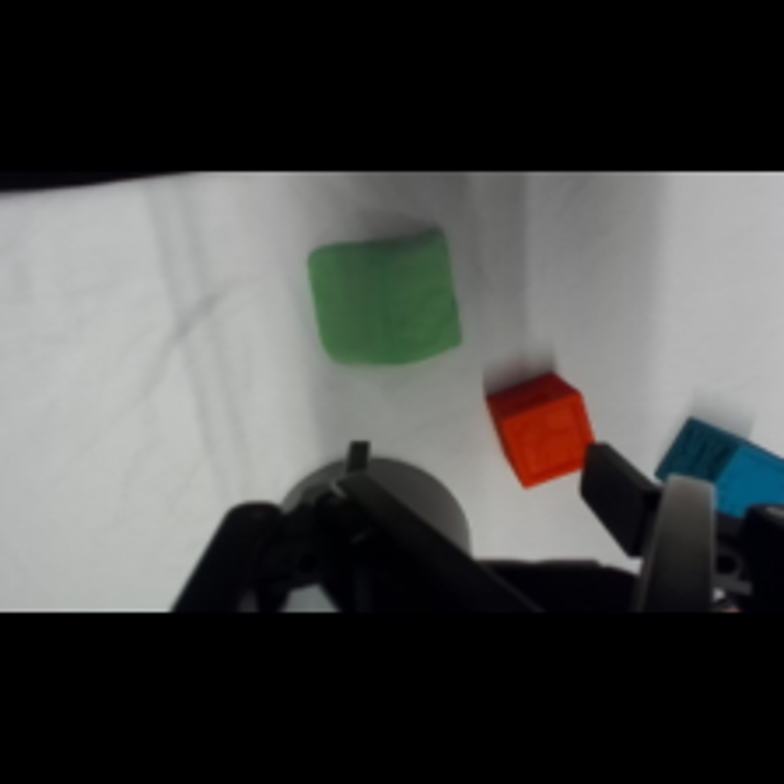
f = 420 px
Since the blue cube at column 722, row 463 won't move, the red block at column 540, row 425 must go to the right in the image to meet it.
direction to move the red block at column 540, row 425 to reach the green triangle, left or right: left
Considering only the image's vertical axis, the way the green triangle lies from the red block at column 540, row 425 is up.
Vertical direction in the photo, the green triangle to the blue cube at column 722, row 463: down.
